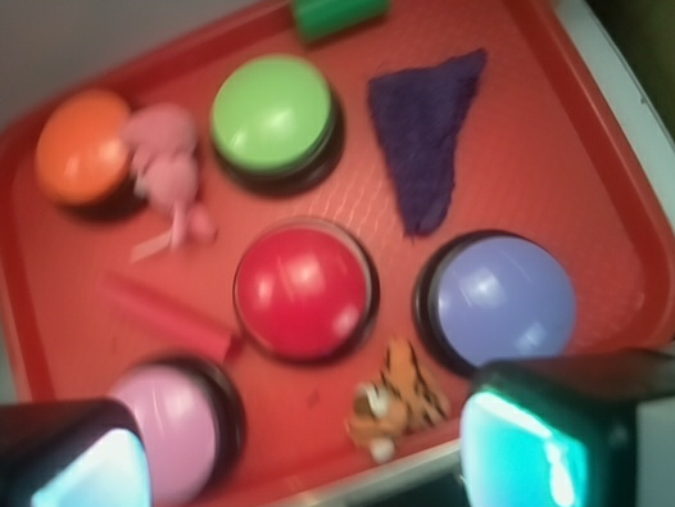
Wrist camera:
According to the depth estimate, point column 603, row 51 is 282 millimeters from the camera.
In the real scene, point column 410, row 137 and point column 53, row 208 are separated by 248 millimeters, point to point.
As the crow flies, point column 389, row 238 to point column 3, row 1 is 267 millimeters.
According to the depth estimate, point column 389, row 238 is 263 millimeters from the camera.
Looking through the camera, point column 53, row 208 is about 283 millimeters away.
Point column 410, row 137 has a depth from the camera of 257 millimeters.
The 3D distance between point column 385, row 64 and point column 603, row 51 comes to 146 millimeters.
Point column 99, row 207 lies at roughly 266 millimeters from the camera.
